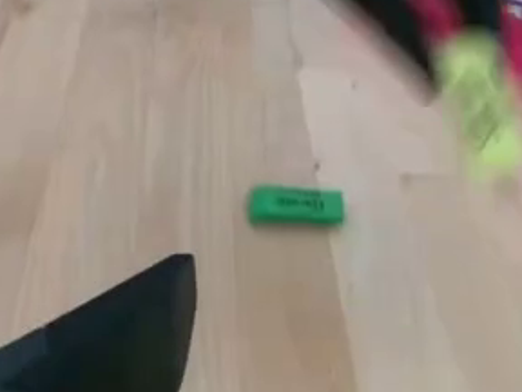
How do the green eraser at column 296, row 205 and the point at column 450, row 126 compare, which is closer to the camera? That would be the green eraser at column 296, row 205.
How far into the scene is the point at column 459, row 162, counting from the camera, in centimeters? Close to 34.2 cm.
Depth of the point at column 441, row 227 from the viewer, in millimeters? Maybe 304 mm.
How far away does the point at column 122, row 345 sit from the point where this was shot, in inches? Maybe 3.1 in.
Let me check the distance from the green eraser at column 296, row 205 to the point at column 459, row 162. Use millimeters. I get 112 mm.
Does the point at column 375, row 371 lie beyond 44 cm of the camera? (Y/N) N
